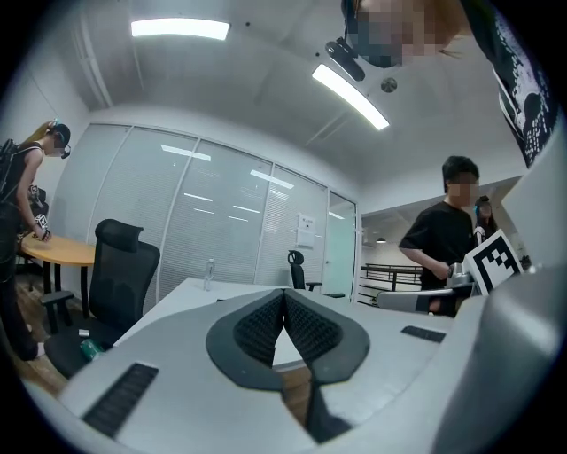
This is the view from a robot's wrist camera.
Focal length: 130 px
the surface at (314, 221) rearward offset from the surface at (160, 208) (metres): 0.9
distance from camera to the surface at (358, 194) (metres): 2.8
3D distance between the surface at (384, 209) and the surface at (314, 221) (metres): 1.6
the surface at (384, 209) vs the surface at (255, 288) nearer: surface at (255, 288)
the surface at (368, 256) observed depth (metres): 5.6
camera range to the surface at (256, 165) (metres): 1.7
estimated 3D distance, the surface at (358, 194) to the surface at (255, 288) (metres): 2.9
point-to-point distance the surface at (368, 256)–the surface at (160, 208) (metres): 7.2
